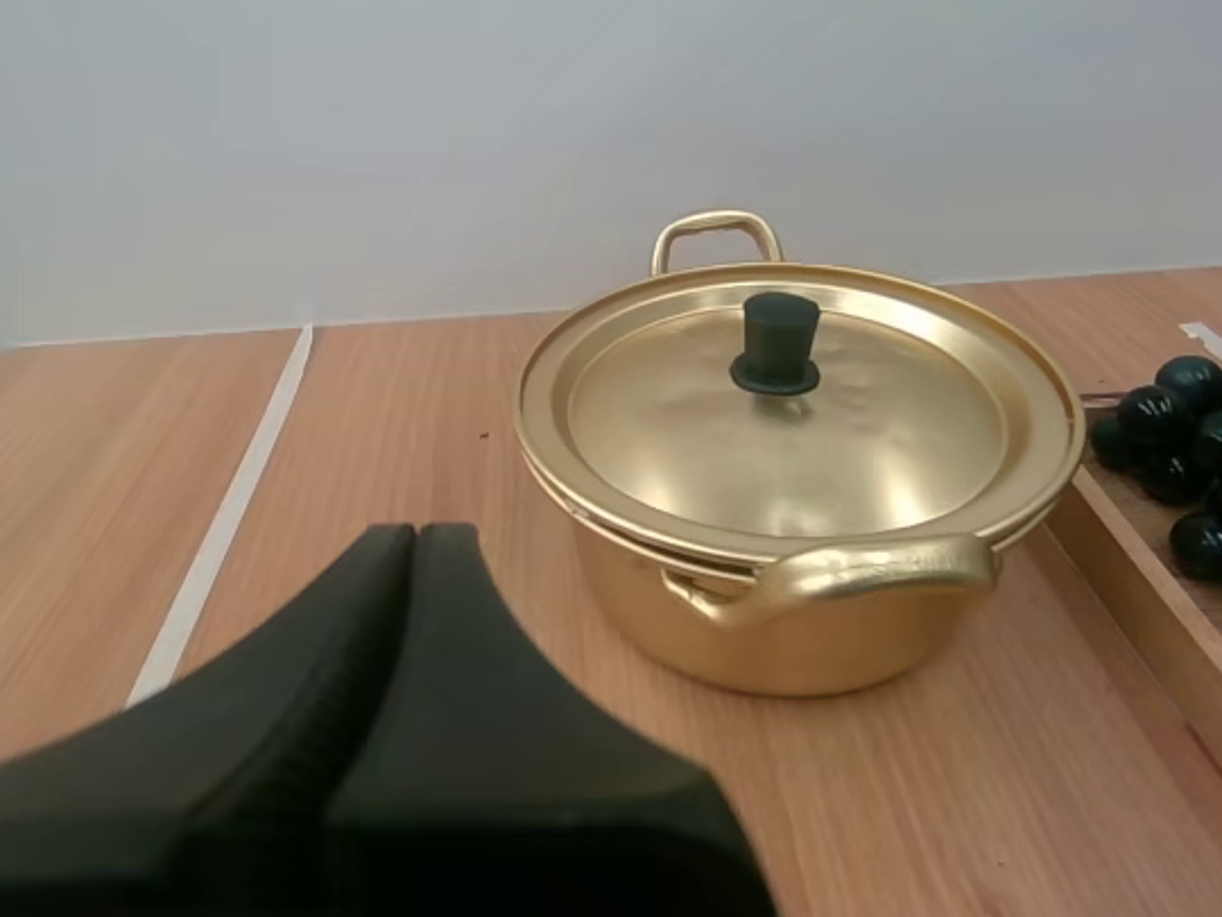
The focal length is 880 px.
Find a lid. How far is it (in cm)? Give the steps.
Position in the image: (741, 413)
Edge pixels: (560, 324), (1036, 515)
Size in pixels = √((1036 − 560)² + (515 − 324)²) = 513 px
Real size ≈ 16.9 cm
Distance = focal length × real size / size in pixels = 880 × 16.9 / 513 = 29.0 cm
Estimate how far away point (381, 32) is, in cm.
42.5
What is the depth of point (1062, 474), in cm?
23.3
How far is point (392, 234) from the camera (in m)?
0.48
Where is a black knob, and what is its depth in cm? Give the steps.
Position in the image: (779, 322)
Edge pixels: (775, 293), (775, 395)
Size in pixels = 395 − 293 = 102 px
Real size ≈ 3.2 cm
Distance = focal length × real size / size in pixels = 880 × 3.2 / 102 = 27.6 cm
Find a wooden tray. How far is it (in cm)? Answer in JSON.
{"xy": [1177, 621], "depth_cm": 25.1}
